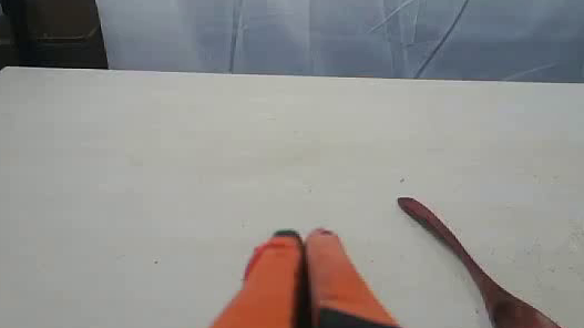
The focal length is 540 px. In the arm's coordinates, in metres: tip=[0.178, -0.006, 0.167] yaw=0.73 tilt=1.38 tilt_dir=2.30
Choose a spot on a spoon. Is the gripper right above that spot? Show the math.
Spoon: at (491, 283)
Going straight down, the gripper lands: below the picture
Error right in the picture ≈ 0.129 m
Error up in the picture ≈ 0.172 m
Picture right, in the arm's axes = (cos(yaw), sin(yaw)) = (cos(0.73), sin(0.73)) = (0.745, 0.667)
Picture up, in the arm's axes = (-sin(yaw), cos(yaw)) = (-0.667, 0.745)
Move = error right · picture right + error up · picture up = 0.129 · (0.745, 0.667) + 0.172 · (-0.667, 0.745) = (-0.019, 0.214) m
Goal = tip + move = (0.178, -0.006) + (-0.019, 0.214) = (0.159, 0.208) m
Length of the move = √((-0.019)² + 0.214²) = 0.215 m
Lined up (within 0.02 m)? 0.215 ≥ 0.02, so no
